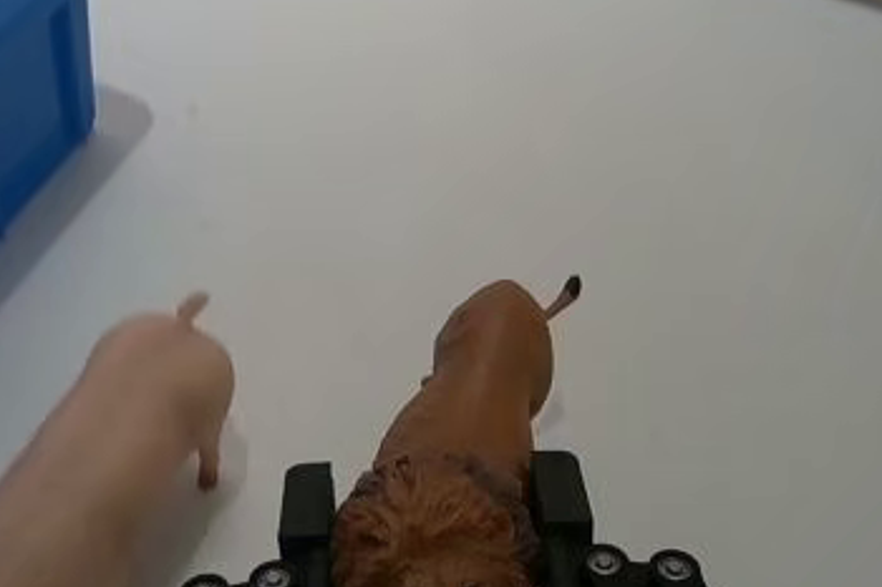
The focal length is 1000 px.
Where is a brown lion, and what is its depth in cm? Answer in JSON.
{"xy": [480, 369], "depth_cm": 17.5}
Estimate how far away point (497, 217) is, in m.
0.320
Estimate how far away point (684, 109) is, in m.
0.374
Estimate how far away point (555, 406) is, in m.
0.270
